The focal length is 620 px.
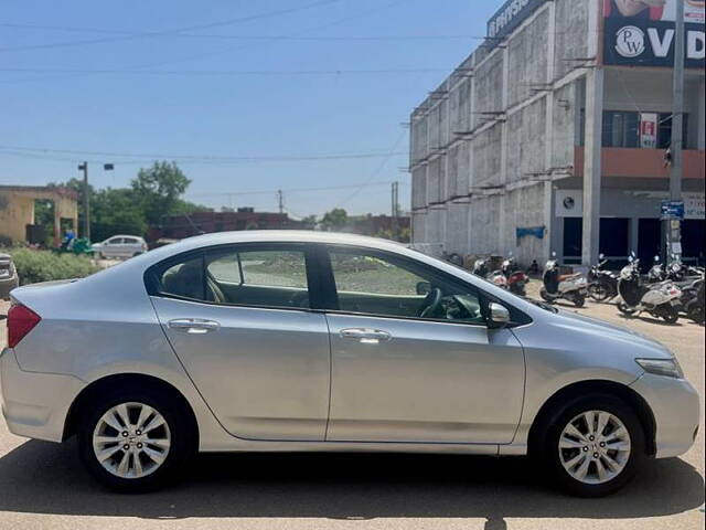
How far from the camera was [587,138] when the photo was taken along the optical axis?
80.0 feet

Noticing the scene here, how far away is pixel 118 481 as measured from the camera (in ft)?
12.8

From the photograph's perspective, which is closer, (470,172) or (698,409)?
(698,409)

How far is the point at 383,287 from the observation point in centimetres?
433

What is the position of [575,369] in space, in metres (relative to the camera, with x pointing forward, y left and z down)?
(3.84, -1.37, 0.64)

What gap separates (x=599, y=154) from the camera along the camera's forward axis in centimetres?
2414

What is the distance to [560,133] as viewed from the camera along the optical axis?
2622 cm

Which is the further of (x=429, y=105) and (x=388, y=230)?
(x=388, y=230)

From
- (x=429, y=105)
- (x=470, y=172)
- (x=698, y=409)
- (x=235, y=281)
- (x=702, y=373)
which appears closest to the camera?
(x=702, y=373)

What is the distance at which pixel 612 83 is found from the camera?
26.0 meters

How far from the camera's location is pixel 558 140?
26312mm

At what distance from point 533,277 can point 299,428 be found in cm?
2238

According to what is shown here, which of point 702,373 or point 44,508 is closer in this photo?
point 702,373

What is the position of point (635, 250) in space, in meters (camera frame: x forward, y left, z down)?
(28.27, -12.81, -0.67)

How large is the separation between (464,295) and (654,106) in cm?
2661

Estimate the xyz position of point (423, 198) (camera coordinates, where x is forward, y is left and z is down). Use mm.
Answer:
(51969, -5830, -5555)

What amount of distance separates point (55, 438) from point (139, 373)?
680mm

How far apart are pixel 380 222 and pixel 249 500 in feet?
220

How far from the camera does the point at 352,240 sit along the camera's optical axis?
4.25 meters

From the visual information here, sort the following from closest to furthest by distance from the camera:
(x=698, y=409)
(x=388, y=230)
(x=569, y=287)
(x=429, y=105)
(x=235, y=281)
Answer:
(x=698, y=409) → (x=235, y=281) → (x=569, y=287) → (x=429, y=105) → (x=388, y=230)

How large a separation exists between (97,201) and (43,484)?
258ft

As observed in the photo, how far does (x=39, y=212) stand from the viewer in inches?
1309

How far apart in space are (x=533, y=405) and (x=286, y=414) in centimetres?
153
